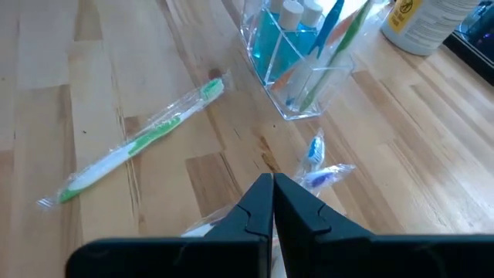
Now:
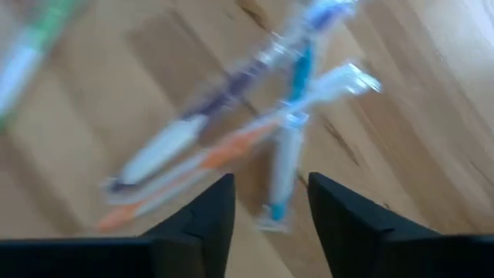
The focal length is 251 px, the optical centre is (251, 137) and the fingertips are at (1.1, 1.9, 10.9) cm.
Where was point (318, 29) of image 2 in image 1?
[313, 186]
